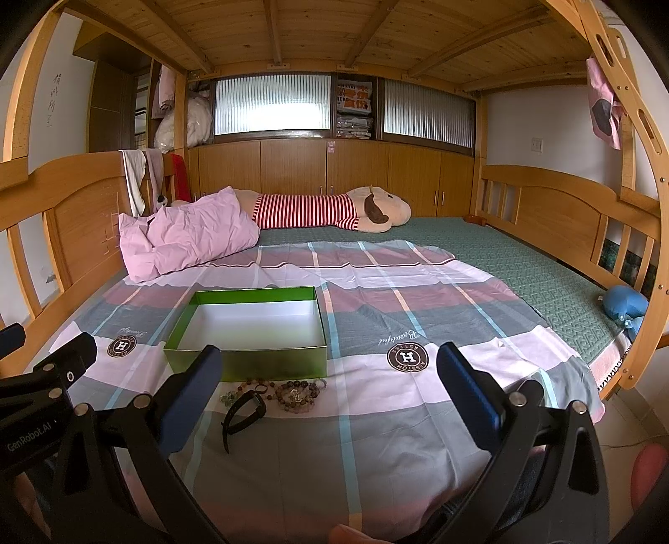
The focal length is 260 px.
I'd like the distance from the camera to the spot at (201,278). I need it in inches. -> 28.7 inches
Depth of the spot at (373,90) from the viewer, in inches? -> 55.1 inches
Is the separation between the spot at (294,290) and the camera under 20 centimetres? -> no
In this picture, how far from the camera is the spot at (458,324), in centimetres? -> 53.5 centimetres
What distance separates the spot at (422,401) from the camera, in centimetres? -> 35.2 centimetres
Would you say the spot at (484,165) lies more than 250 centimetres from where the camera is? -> no
